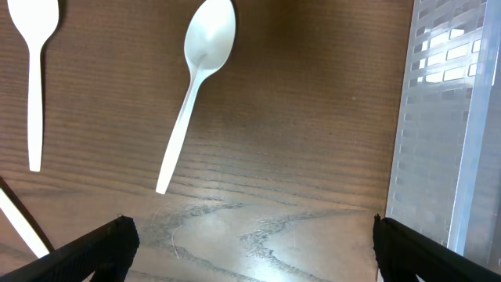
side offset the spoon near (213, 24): Left: 1.2 inches
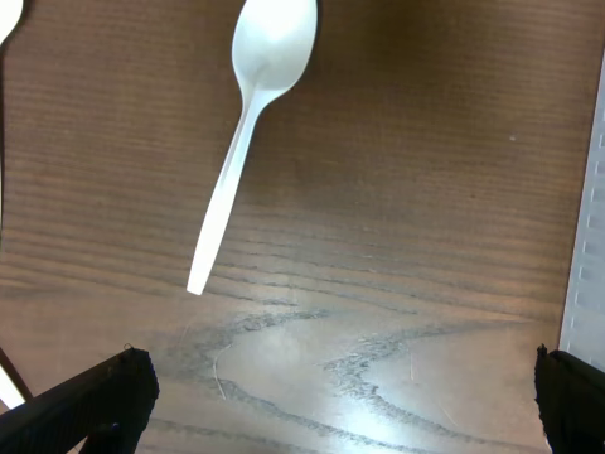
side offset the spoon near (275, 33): Left: 1.2 inches
